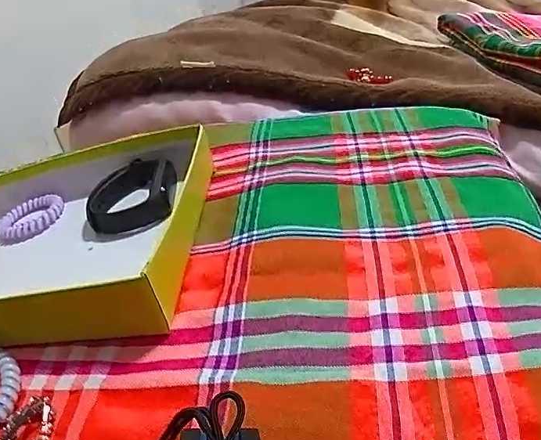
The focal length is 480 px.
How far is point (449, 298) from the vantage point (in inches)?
7.40

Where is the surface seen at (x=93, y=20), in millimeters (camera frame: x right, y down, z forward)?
(-498, -621, 1293)

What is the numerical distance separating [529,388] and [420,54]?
51.6 cm

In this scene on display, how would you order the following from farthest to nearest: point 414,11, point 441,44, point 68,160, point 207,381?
point 414,11 > point 441,44 > point 68,160 > point 207,381

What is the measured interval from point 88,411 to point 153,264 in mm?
65

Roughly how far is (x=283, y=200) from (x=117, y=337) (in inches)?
4.58

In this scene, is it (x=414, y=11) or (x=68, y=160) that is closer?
(x=68, y=160)

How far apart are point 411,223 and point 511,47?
439 millimetres

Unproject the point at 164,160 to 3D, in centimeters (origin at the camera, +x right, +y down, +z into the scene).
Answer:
(-6.6, -3.9, 30.1)

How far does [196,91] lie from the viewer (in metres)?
0.508

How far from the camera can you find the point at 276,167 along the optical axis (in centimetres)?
30.1

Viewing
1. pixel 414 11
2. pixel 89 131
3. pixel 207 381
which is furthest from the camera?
pixel 414 11

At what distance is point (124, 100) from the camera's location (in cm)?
54.1

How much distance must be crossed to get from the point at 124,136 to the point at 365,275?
40.6cm

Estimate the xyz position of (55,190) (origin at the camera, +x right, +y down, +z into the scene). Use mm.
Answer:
(-156, -27, 331)

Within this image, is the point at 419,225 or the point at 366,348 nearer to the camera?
the point at 366,348

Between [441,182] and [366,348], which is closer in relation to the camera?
[366,348]

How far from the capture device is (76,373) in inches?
7.49

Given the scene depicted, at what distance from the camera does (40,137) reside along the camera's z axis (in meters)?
1.189

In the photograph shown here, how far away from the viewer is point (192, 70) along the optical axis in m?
0.508

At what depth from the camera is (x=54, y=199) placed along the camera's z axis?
0.323 metres

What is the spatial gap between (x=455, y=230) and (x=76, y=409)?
0.627 feet

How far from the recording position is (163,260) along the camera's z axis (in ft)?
0.665
